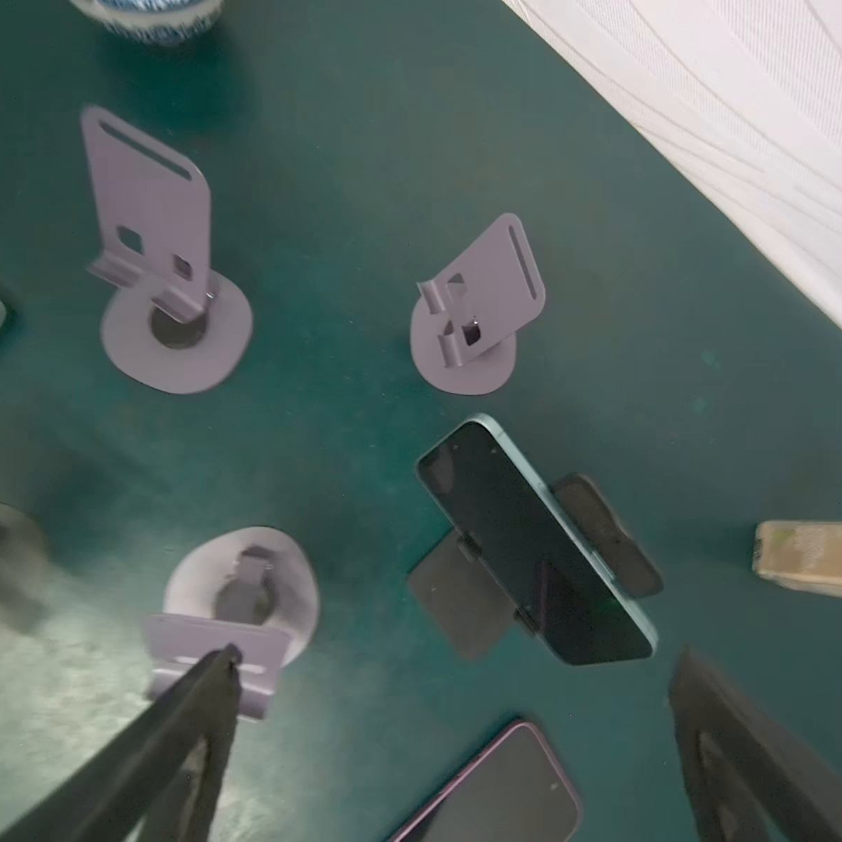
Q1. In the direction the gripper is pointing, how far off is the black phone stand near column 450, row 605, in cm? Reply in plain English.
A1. 16.1 centimeters forward.

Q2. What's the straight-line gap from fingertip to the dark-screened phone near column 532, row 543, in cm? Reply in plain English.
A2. Estimated at 16.2 centimeters.

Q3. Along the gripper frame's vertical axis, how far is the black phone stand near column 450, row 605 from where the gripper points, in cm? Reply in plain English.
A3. The gripper's vertical error to the black phone stand near column 450, row 605, expressed in its own frame, is 16.2 centimeters down.

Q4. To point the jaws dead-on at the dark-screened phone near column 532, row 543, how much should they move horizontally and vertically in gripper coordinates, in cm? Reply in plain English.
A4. It's 4.3 centimeters right and 8.5 centimeters down in the gripper's frame.

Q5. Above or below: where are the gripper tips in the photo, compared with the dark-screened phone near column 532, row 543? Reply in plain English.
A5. The gripper tips appear below the dark-screened phone near column 532, row 543 in the photo.

